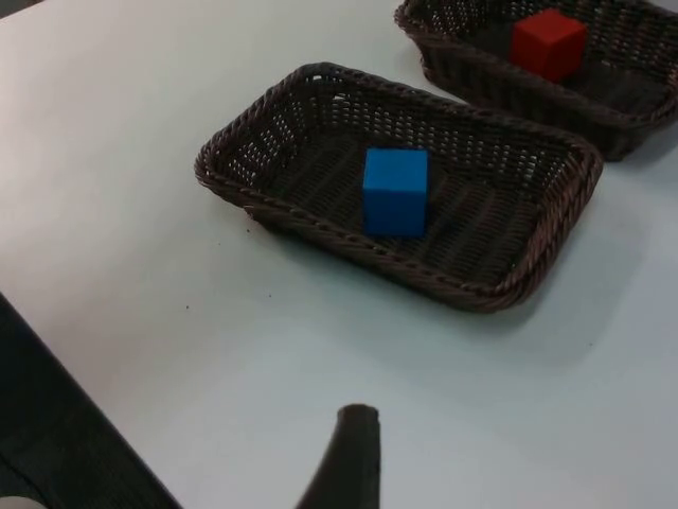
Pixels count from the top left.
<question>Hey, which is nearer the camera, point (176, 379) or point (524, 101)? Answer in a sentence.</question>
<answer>It looks like point (176, 379) is nearer.</answer>
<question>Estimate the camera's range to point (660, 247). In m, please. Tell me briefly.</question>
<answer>About 0.521 meters from the camera.</answer>
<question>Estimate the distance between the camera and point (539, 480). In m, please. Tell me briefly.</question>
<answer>Roughly 0.398 meters from the viewpoint.</answer>
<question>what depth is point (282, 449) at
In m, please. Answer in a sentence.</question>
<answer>It's 0.421 meters away.</answer>
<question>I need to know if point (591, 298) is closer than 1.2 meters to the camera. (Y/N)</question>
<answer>Y</answer>
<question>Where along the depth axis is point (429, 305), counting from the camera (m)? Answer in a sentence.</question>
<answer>I'd say 0.494 meters.</answer>
